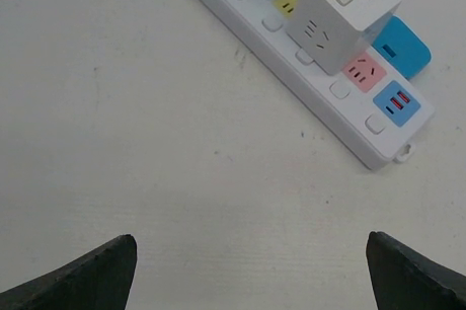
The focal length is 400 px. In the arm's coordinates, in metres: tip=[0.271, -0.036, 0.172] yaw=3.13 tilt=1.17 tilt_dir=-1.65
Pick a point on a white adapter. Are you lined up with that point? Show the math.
White adapter: pixel (346, 1)
Going straight down, the gripper lands at: (223, 274)
Error right in the picture ≈ 0.075 m
Error up in the picture ≈ 0.188 m
Picture right, in the arm's axes = (cos(yaw), sin(yaw)) = (cos(3.13), sin(3.13)) = (-1.000, 0.012)
Picture up, in the arm's axes = (-sin(yaw), cos(yaw)) = (-0.012, -1.000)
Move = error right × picture right + error up × picture up = 0.075 × (-1.000, 0.012) + 0.188 × (-0.012, -1.000) = (-0.077, -0.187) m
Target = tip + move = (0.271, -0.036) + (-0.077, -0.187) = (0.194, -0.223) m
Distance to move = √((-0.077)² + (-0.187)²) = 0.202 m
Lined up (within 0.02 m)? 0.202 ≥ 0.02, so no
